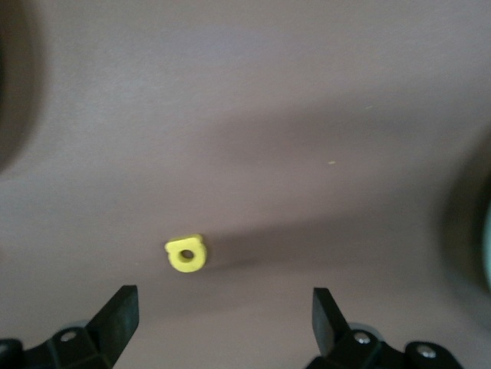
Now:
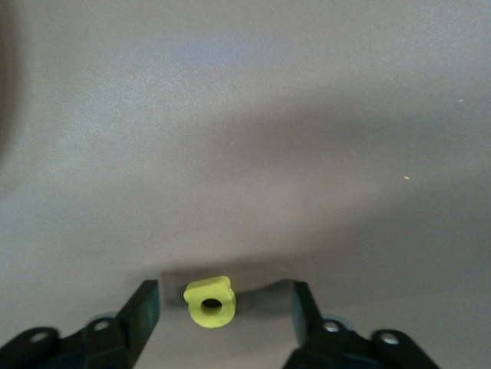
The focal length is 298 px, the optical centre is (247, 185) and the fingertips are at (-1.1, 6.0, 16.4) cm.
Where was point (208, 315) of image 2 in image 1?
[183, 262]
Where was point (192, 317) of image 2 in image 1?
[171, 263]
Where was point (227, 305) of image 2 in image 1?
[200, 255]
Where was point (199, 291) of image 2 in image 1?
[177, 244]
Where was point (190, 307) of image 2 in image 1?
[169, 256]
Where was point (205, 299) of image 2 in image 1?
[182, 250]
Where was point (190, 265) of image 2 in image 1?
[174, 227]
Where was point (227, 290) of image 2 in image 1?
[200, 244]
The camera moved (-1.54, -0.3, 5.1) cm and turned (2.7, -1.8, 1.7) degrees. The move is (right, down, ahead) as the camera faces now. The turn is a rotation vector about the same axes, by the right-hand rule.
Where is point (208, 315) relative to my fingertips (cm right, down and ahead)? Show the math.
Same point in image 1: (183, 262)
Lens distortion: small
Corrected for the turn = (183, 262) rotated by (-2.7, 1.8, -1.7) degrees = (194, 278)
Disparity in y = 278 - 315 = -37 px
Pixels from centre = 278 - 185 = 93 px
Depth = (focal length · move down - pixels from centre · move ahead) / disparity = (298 · (-0.3) - 93 · 5.1) / (-37) = (-89.4 - 474.3) / (-37) = -563.7 / (-37) = 15.2 cm
Right of the camera = (x - centre x) · depth / focal length = (208 - 247) · 15.2 / 298 = -2.0 cm
Down from the camera = (y - centre y) · depth / focal length = (315 - 185) · 15.2 / 298 = 6.6 cm
Offset = (right, down, depth) - fingertips = (-2.0, 6.6, 15.2) - (-1.1, 6.0, 16.4) = (-0.9, 0.6, -1.2) cm
Between the fingers? yes
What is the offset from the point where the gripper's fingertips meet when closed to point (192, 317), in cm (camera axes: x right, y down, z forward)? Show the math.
Same point in image 1: (171, 263)
Lens distortion: small
Corrected for the turn = (171, 263) rotated by (-2.7, 1.8, -1.7) degrees = (182, 280)
Disparity in y = 280 - 317 = -37 px
Pixels from centre = 280 - 185 = 95 px
Depth = (focal length · move down - pixels from centre · move ahead) / disparity = (298 · (-0.3) - 95 · 5.1) / (-37) = (-89.4 - 484.5) / (-37) = -573.9 / (-37) = 15.5 cm
Right of the camera = (x - centre x) · depth / focal length = (192 - 247) · 15.5 / 298 = -2.9 cm
Down from the camera = (y - centre y) · depth / focal length = (317 - 185) · 15.5 / 298 = 6.9 cm
Offset = (right, down, depth) - fingertips = (-2.9, 6.9, 15.5) - (-1.1, 6.0, 16.4) = (-1.8, 0.9, -0.9) cm
Between the fingers? yes
